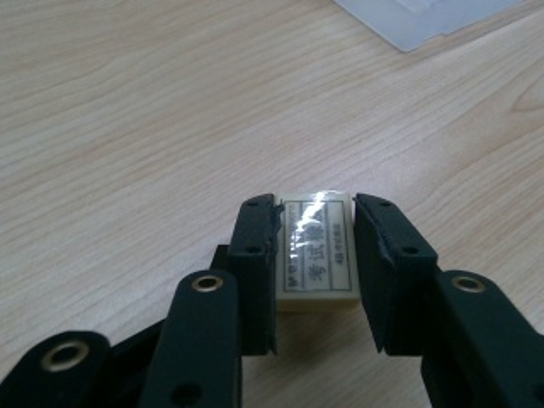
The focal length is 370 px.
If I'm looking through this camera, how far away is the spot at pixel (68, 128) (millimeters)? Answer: 158 millimeters
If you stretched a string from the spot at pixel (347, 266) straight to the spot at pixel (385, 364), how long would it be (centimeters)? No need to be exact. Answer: 3 centimeters
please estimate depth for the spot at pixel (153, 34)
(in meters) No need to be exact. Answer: 0.19 meters
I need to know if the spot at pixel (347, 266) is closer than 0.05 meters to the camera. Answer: no
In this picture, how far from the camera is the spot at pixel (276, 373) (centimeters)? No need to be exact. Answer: 10 centimeters
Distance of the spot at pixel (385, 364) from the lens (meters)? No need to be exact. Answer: 0.10 meters
